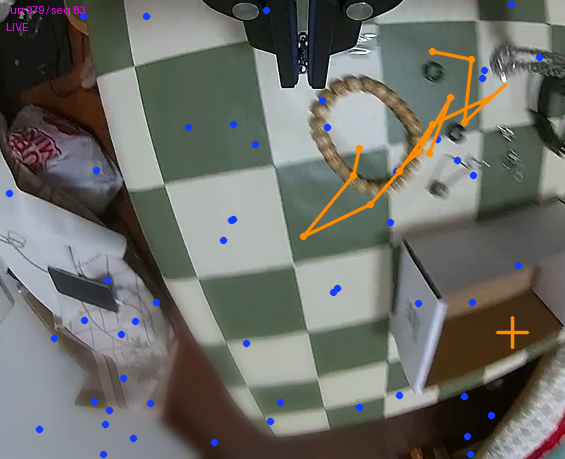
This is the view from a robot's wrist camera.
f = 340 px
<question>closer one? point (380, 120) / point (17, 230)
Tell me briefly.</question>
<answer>point (380, 120)</answer>
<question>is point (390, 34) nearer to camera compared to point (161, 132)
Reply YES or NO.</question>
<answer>YES</answer>
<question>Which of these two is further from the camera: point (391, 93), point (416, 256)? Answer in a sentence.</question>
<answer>I'd go with point (416, 256).</answer>
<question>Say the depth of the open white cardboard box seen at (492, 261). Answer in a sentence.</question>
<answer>That's 7.8 inches.</answer>
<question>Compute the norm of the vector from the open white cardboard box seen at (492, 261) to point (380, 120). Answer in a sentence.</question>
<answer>They're about 4.9 inches apart.</answer>
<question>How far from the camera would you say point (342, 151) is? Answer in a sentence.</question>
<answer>It's 8.1 inches away.</answer>
